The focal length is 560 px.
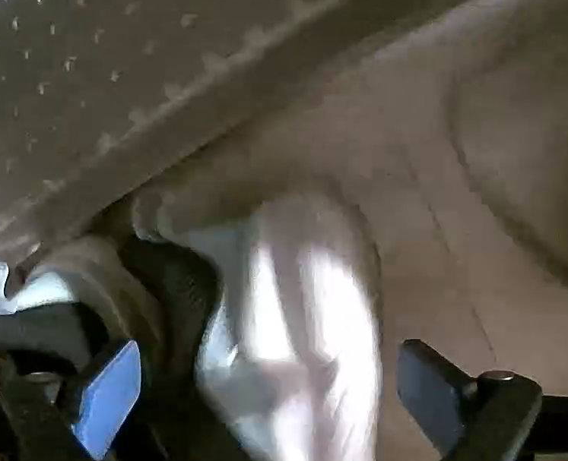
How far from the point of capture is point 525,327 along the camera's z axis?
23.1 cm

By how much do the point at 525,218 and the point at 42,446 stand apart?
20.8 cm

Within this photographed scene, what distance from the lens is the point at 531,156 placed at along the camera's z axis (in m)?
0.217

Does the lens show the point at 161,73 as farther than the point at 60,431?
Yes

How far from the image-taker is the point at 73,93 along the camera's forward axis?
0.784 ft

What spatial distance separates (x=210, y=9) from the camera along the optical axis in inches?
8.23

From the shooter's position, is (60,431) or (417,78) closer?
(60,431)

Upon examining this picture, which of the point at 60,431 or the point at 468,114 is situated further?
the point at 468,114

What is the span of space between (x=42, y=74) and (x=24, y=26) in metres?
0.028

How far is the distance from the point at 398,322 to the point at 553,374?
77 millimetres

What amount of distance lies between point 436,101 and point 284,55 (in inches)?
2.69

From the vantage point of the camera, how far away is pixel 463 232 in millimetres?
235

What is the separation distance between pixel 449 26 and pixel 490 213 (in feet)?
0.266

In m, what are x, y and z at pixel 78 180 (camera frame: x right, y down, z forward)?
(-0.095, -0.023, 0.249)

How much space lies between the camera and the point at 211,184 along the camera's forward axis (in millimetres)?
273

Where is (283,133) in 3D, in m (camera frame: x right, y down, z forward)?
(0.000, -0.045, 0.257)

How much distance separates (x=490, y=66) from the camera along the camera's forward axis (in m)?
0.216

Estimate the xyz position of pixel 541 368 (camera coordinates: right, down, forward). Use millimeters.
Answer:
(116, 63, 230)

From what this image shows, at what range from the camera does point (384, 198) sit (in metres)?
0.246

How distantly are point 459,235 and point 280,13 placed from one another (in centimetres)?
11.9

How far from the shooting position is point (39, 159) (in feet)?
0.830
